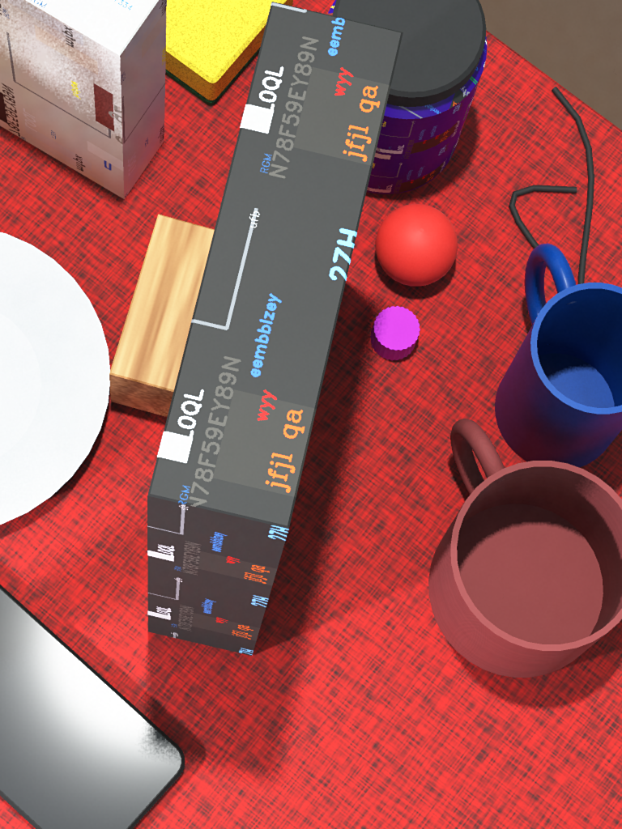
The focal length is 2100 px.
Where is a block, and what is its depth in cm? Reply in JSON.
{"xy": [159, 316], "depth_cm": 104.1}
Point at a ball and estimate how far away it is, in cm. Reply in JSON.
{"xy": [416, 244], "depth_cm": 107.0}
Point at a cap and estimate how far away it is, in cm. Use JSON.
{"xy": [394, 333], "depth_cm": 108.1}
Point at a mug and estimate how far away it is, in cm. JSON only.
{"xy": [526, 562], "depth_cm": 106.7}
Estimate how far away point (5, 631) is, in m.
1.034
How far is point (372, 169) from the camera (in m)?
1.085
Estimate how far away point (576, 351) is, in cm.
109.2
